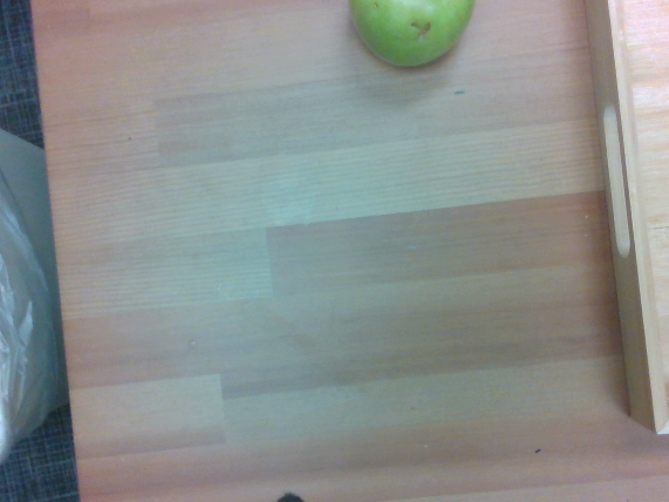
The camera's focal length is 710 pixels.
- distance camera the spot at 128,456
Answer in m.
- The camera is 0.450 m from the spot at 128,456.
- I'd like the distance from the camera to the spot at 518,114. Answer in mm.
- 454 mm, roughly.
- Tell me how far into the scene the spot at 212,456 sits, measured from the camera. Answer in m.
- Maybe 0.448 m.
